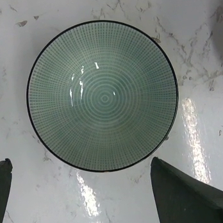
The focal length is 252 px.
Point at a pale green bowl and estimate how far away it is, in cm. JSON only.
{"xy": [103, 94], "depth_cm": 23.2}
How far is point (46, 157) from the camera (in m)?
0.254
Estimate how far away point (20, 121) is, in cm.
25.1
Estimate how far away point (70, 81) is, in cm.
22.5
